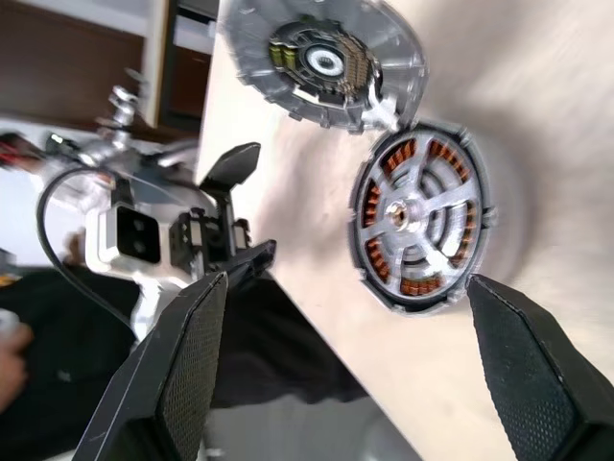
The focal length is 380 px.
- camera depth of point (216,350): 94 millimeters
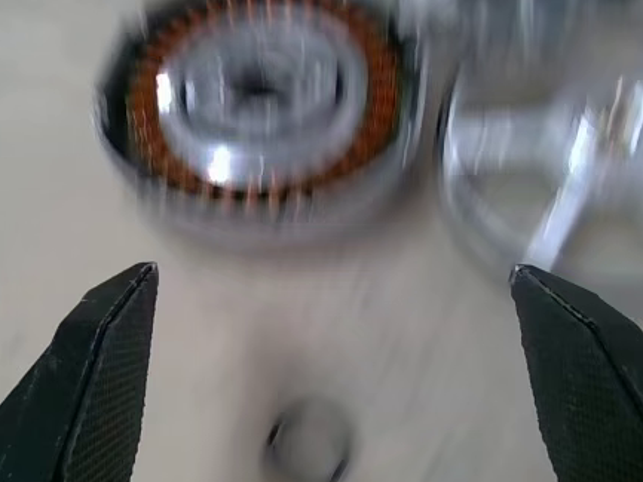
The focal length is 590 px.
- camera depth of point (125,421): 82 millimeters
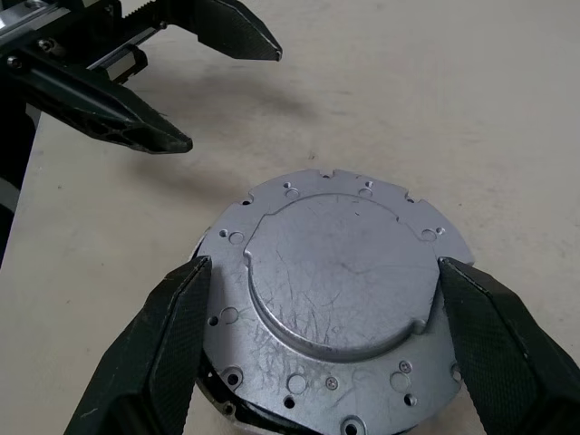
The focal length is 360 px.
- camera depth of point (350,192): 117 millimeters
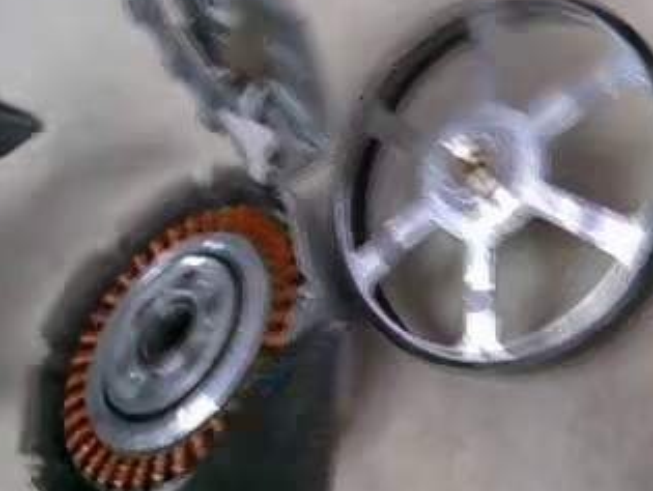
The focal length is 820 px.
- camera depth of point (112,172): 300 millimeters
